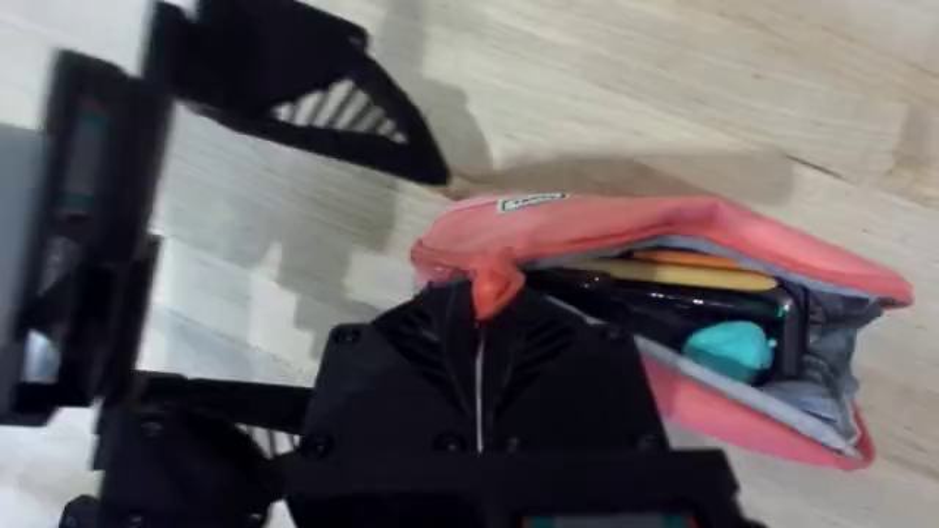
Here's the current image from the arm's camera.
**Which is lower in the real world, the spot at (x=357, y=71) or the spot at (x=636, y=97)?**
The spot at (x=636, y=97)

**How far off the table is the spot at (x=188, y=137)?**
0.0 cm

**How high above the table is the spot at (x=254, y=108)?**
16.0 cm

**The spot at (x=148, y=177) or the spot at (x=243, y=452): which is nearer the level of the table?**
The spot at (x=243, y=452)

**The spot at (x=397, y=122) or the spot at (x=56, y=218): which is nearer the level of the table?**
The spot at (x=397, y=122)

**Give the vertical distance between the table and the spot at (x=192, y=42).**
17.3 cm

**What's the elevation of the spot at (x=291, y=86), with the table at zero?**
15.5 cm

